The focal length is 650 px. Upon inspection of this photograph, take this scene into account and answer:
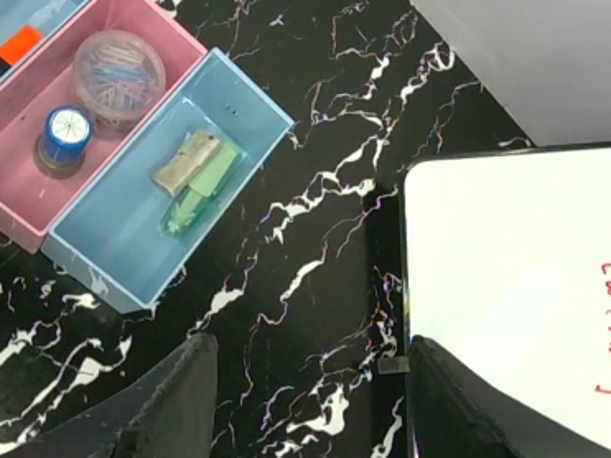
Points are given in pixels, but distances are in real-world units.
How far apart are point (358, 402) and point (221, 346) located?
0.403ft

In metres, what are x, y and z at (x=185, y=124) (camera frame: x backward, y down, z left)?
(-0.498, -0.079, 0.091)

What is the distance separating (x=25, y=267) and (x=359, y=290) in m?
0.26

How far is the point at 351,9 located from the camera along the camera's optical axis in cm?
60.0

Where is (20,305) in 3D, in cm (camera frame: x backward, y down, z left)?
(-42.6, 5.1, 18.9)

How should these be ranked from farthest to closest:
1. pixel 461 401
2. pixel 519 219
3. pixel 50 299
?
pixel 519 219 > pixel 50 299 > pixel 461 401

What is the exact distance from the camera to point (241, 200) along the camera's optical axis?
511mm

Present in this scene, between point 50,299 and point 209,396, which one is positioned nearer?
point 209,396

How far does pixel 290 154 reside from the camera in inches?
21.20

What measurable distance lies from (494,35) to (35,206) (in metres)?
0.42

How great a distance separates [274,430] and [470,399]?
0.40 meters

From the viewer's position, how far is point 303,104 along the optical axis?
0.56 meters

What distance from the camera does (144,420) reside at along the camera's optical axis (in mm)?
93

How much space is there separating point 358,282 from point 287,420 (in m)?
0.13

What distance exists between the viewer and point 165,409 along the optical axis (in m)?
0.10

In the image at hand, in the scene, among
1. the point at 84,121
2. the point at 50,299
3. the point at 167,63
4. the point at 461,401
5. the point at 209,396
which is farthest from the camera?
the point at 167,63

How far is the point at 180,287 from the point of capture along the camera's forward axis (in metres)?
0.47

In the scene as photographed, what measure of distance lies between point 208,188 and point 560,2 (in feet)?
1.08

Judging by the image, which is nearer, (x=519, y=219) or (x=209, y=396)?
(x=209, y=396)

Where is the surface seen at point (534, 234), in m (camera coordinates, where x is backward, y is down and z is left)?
(-0.511, 0.005, -0.182)

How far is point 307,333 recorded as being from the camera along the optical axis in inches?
20.03

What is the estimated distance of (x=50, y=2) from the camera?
1.568 ft

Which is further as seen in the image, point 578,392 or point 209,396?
point 578,392
